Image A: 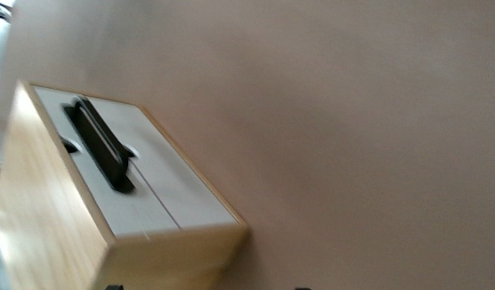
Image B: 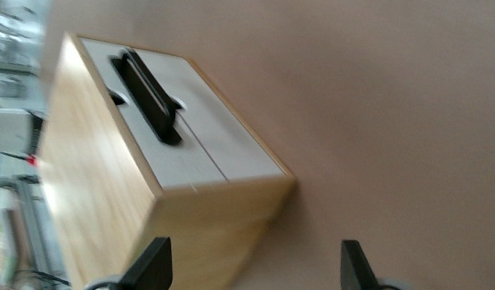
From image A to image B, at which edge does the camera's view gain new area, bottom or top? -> bottom
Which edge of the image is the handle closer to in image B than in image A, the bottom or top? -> top
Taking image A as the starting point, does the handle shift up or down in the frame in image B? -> up
